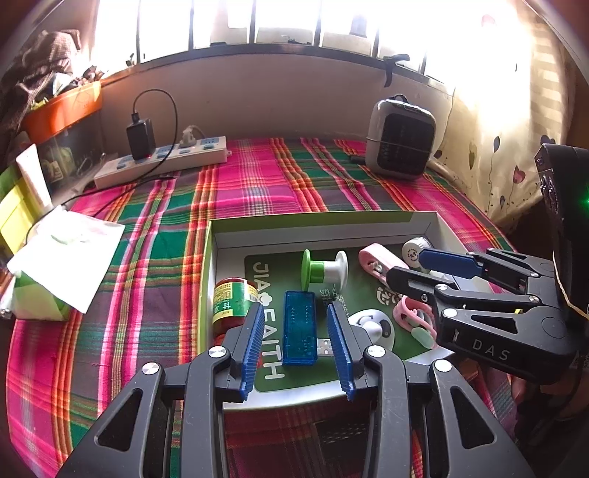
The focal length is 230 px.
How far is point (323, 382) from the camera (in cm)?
12.9
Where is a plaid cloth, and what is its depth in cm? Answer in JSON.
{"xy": [316, 179], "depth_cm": 31.2}
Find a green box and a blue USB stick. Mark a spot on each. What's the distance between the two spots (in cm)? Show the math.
Green box: at (262, 249), depth ≈ 20.8 cm
Blue USB stick: at (299, 341), depth ≈ 13.6 cm
Offset across the image ≈ 6.6 cm
Depth offset = 20.8 - 13.6 = 7.2 cm
Total distance = √(offset across the image² + depth offset²) = √(6.6² + 7.2²) = 9.8 cm
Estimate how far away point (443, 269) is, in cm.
16.1
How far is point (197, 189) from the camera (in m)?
0.277
